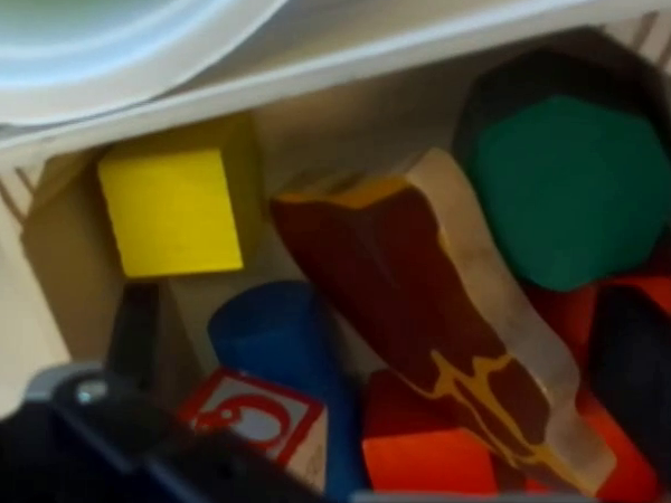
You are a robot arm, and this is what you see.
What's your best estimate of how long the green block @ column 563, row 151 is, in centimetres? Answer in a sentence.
The longest measurement of the green block @ column 563, row 151 is around 4.8 cm.
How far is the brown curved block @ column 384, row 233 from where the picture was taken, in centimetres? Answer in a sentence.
From where the picture was taken, the brown curved block @ column 384, row 233 is about 16.4 cm away.
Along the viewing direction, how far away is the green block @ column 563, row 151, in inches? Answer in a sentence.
From the viewpoint of this photo, the green block @ column 563, row 151 is 6.0 in away.
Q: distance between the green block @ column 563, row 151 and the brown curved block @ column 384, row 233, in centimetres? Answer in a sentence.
The estimated distance from the brown curved block @ column 384, row 233 to the green block @ column 563, row 151 is 3.6 cm.
